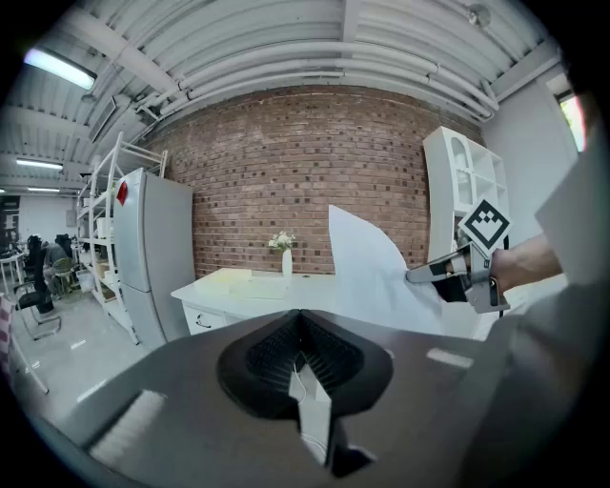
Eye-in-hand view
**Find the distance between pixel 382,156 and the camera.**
102.0 centimetres

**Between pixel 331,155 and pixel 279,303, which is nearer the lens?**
pixel 279,303

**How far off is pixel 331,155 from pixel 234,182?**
85.2 centimetres

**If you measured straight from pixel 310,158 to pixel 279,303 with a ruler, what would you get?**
107.7 centimetres

